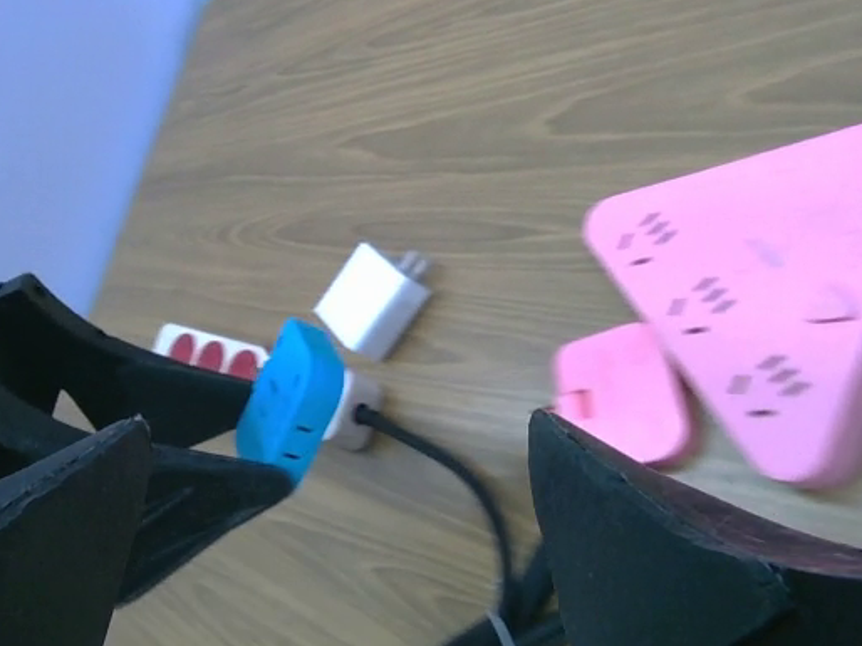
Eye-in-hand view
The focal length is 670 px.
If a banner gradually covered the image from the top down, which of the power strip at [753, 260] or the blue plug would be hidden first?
the power strip

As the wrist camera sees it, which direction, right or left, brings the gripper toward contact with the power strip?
right

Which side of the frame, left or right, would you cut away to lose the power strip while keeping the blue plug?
right

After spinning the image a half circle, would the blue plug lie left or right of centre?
right

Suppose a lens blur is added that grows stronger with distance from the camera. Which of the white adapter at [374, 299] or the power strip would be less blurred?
the power strip

